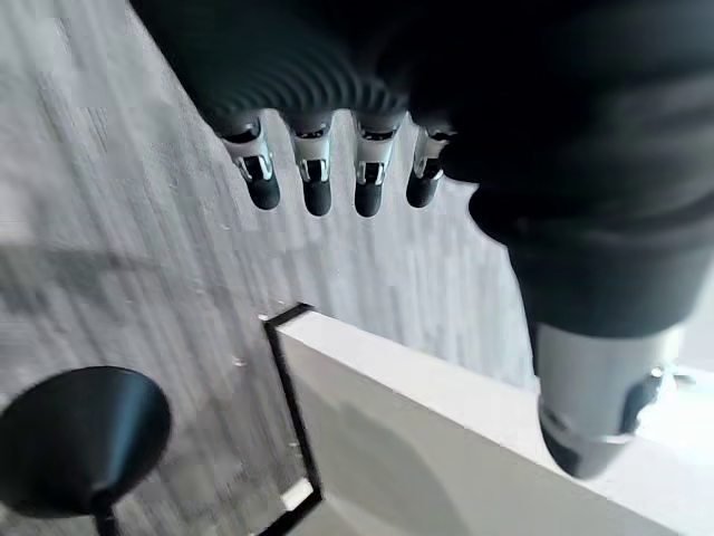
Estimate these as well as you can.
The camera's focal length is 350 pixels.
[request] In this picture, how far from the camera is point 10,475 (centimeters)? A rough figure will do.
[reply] 47 centimeters
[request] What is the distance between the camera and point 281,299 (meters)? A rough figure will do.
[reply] 0.79 meters
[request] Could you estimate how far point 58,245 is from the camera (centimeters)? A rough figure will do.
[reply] 52 centimeters
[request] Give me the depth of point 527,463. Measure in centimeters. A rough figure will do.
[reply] 37 centimeters
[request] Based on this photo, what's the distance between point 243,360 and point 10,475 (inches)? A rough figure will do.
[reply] 15 inches
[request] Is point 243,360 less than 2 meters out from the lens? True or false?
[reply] True
